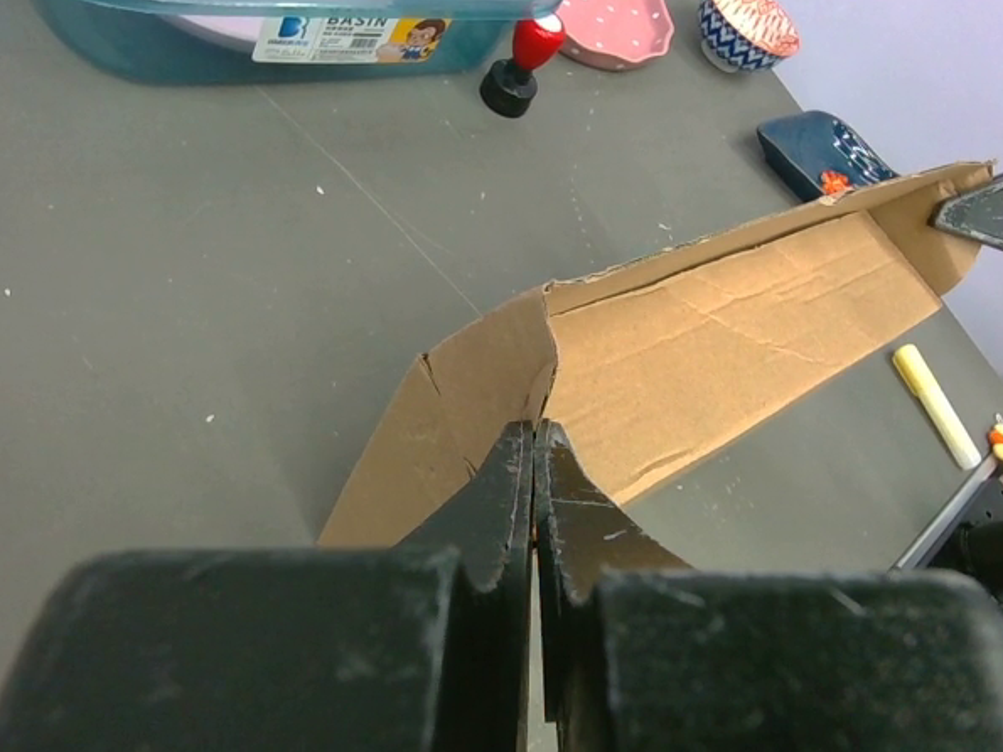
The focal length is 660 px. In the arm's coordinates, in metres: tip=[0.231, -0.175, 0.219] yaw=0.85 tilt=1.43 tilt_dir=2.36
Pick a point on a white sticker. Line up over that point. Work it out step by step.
White sticker: pixel (292, 39)
Spot straight below the gripper: (347, 599)
Offset right in the picture ≈ -0.092 m
Offset up in the picture ≈ 0.294 m
Picture right, in the arm's axes = (cos(yaw), sin(yaw)) = (cos(0.85), sin(0.85)) = (0.660, 0.751)
Picture up, in the arm's axes = (-sin(yaw), cos(yaw)) = (-0.751, 0.660)
Move = offset right × picture right + offset up × picture up = -0.092 × (0.660, 0.751) + 0.294 × (-0.751, 0.660) = (-0.282, 0.125) m
New position = tip + move = (0.231, -0.175) + (-0.282, 0.125) = (-0.051, -0.050) m
Distance to move = √((-0.282)² + 0.125²) = 0.308 m
Lined up before the move (within 0.02 m)? 0.308 ≥ 0.02, so no
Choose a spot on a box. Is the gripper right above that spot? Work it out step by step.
Box: pixel (670, 351)
Spot straight below the gripper: (347, 599)
Offset right in the picture ≈ 0.061 m
Offset up in the picture ≈ 0.053 m
Picture right, in the arm's axes = (cos(yaw), sin(yaw)) = (cos(0.85), sin(0.85)) = (0.660, 0.751)
Picture up, in the arm's axes = (-sin(yaw), cos(yaw)) = (-0.751, 0.660)
Move = offset right × picture right + offset up × picture up = 0.061 × (0.660, 0.751) + 0.053 × (-0.751, 0.660) = (0.000, 0.081) m
New position = tip + move = (0.231, -0.175) + (0.000, 0.081) = (0.231, -0.094) m
Distance to move = √(0.000² + 0.081²) = 0.081 m
Lined up (within 0.02 m)? 0.081 ≥ 0.02, so no
